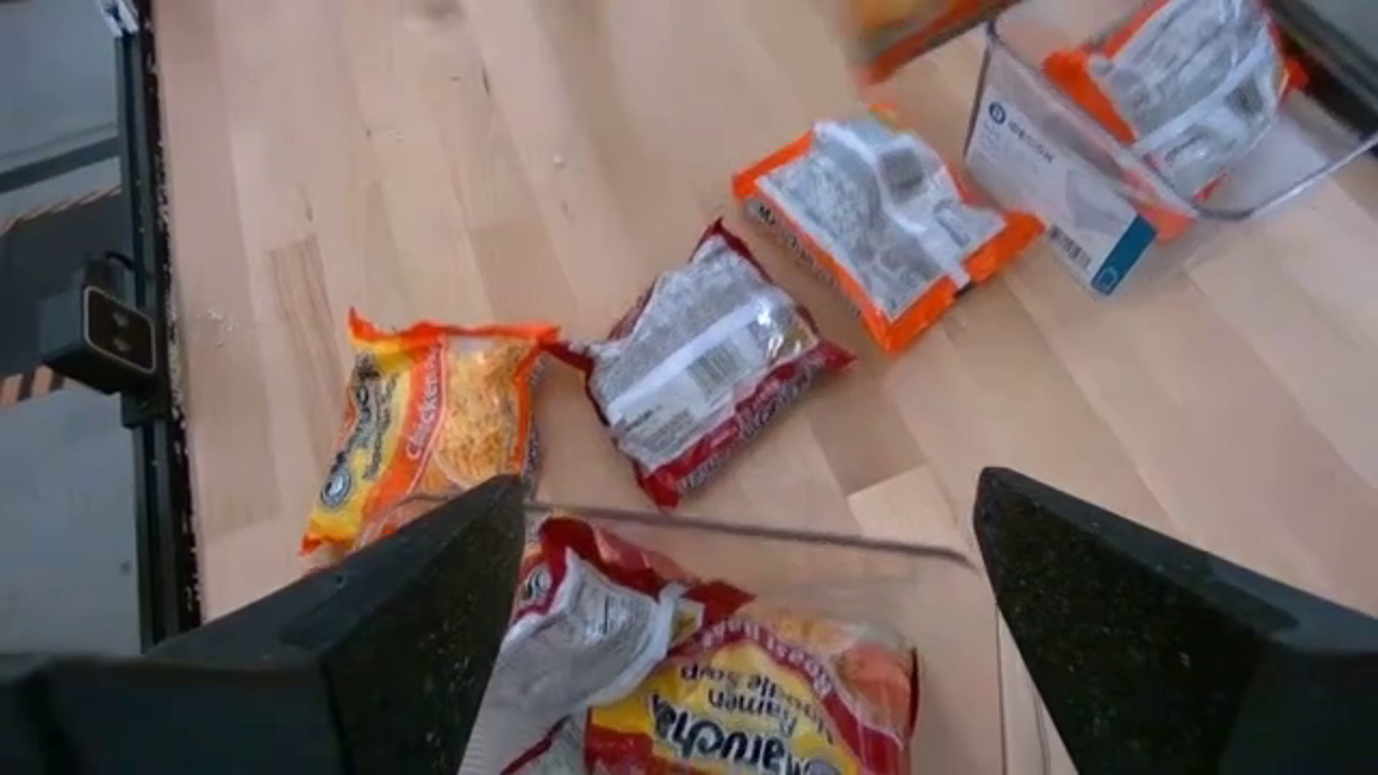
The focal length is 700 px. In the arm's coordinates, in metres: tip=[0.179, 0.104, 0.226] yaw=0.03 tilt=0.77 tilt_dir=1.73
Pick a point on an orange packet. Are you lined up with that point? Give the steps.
Orange packet: pixel (438, 431)
Where the gripper would land if lowered straight down: (775, 617)
Error right in the picture ≈ -0.163 m
Error up in the picture ≈ 0.091 m
Picture right, in the arm's axes = (cos(yaw), sin(yaw)) = (cos(0.03), sin(0.03)) = (1.000, 0.030)
Picture up, in the arm's axes = (-sin(yaw), cos(yaw)) = (-0.030, 1.000)
Move = error right × picture right + error up × picture up = -0.163 × (1.000, 0.030) + 0.091 × (-0.030, 1.000) = (-0.166, 0.086) m
New position = tip + move = (0.179, 0.104) + (-0.166, 0.086) = (0.013, 0.190) m
Distance to move = √((-0.166)² + 0.086²) = 0.187 m
Lined up (within 0.02 m)? 0.187 ≥ 0.02, so no
